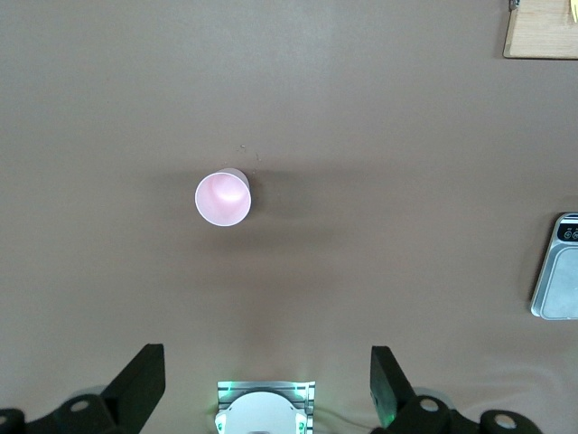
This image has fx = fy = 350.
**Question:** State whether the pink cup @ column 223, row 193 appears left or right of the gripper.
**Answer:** Left.

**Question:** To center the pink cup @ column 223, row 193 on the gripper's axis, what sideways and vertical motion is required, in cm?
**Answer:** 9.7 centimeters left; 7.0 centimeters up.

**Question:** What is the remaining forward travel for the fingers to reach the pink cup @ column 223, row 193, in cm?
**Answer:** ~39.1 centimeters.

